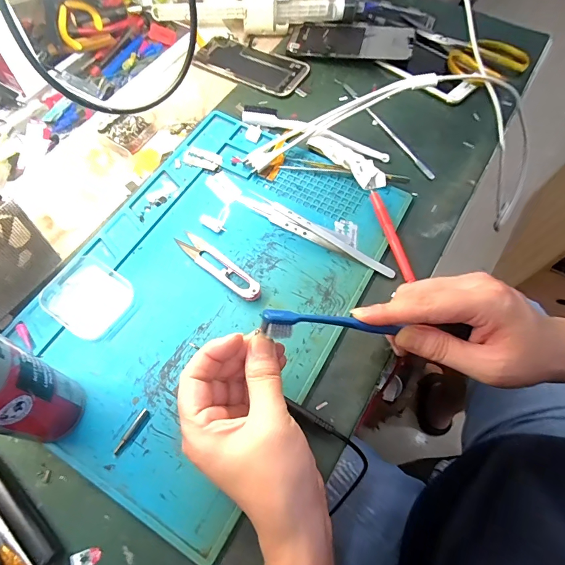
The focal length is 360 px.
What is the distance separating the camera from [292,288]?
0.336 metres

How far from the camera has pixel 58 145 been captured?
1.332ft

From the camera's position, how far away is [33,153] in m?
0.396

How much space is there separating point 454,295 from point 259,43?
0.450 metres

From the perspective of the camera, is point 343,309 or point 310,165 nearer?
point 343,309

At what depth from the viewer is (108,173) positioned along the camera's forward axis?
1.288 ft

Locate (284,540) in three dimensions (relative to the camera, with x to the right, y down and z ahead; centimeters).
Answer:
(0.1, 14.4, 19.1)

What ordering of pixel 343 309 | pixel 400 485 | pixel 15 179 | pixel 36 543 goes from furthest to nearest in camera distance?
pixel 400 485, pixel 15 179, pixel 343 309, pixel 36 543

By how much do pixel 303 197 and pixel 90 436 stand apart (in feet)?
0.974

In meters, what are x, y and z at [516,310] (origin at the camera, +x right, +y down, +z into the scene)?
(0.146, 0.019, 0.243)

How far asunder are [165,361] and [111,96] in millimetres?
342

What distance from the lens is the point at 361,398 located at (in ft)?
0.961

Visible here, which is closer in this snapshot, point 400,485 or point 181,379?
point 181,379

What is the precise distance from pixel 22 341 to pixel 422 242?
375 mm

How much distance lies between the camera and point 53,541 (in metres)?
0.218

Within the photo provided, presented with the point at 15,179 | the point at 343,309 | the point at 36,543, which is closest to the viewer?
the point at 36,543

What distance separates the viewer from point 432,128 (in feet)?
1.496

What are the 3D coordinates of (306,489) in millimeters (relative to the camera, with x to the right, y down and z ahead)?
(13, 115, 193)

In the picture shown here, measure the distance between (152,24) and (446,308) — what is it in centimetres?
52.4

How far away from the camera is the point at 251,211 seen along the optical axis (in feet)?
1.225

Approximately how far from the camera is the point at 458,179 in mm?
417

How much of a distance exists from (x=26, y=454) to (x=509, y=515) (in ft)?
1.203
